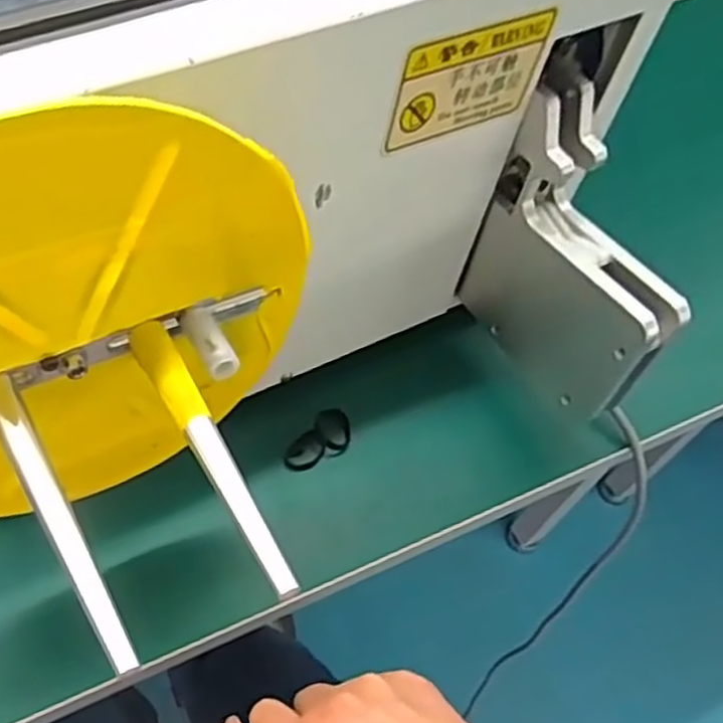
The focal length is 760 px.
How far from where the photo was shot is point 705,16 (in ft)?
2.92

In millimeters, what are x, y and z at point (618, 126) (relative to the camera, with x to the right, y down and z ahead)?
(297, -266, 1027)

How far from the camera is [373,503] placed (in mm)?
506

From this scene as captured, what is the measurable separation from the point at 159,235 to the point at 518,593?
108.0 cm

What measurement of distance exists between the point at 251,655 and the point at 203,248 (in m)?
0.47

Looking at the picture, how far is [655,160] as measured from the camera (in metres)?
0.99

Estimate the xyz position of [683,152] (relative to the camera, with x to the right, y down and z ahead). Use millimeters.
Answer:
(349, -219, 963)

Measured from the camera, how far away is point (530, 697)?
1.63m

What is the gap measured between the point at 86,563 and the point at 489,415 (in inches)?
13.14

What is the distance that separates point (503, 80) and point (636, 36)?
77 mm

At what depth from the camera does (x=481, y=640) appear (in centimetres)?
117.0

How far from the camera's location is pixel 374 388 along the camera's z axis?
51.7 cm

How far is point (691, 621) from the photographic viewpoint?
1.54m

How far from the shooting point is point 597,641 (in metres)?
1.61

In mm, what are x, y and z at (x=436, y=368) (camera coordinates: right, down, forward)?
(46, 10, 517)

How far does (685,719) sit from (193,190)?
1.70 m

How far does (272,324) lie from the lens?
1.081 ft

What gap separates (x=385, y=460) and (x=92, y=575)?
0.30 meters
